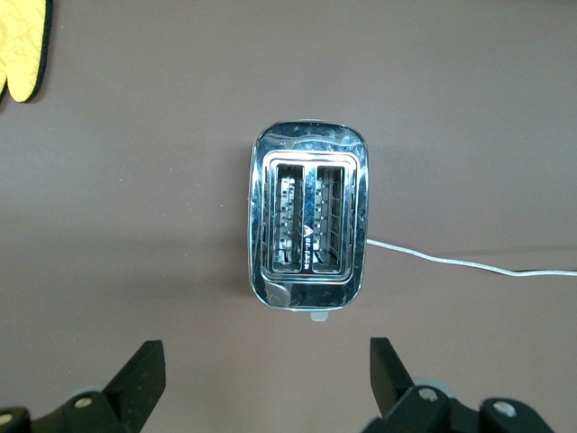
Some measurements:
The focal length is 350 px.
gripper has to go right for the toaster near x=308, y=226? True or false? true
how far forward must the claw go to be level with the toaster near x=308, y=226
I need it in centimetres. 29.1 centimetres
